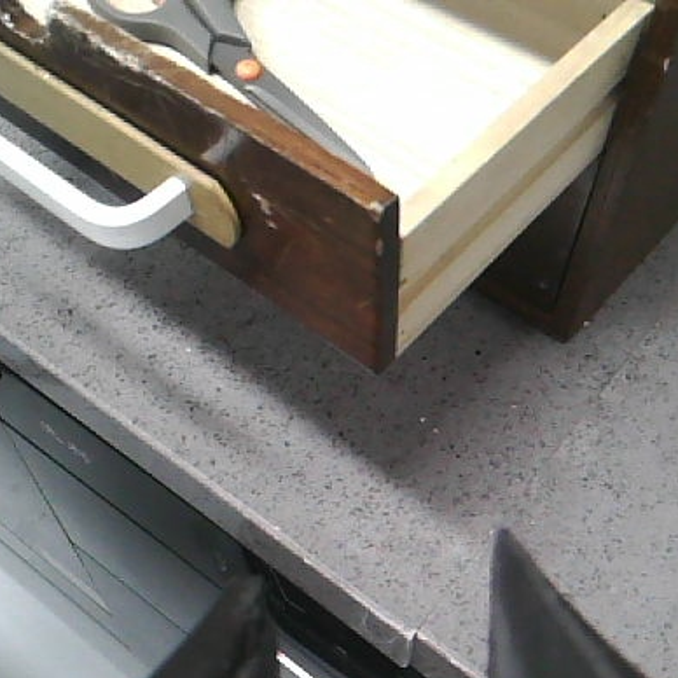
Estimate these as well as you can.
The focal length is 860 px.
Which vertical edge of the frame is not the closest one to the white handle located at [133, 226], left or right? Right
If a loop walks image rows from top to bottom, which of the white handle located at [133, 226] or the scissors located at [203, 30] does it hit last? The white handle
